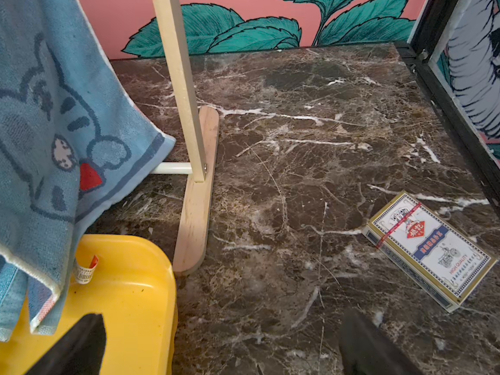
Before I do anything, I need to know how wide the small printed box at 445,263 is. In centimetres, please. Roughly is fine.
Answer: That'd be about 6 cm.
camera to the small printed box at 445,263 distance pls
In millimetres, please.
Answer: 252 mm or so.
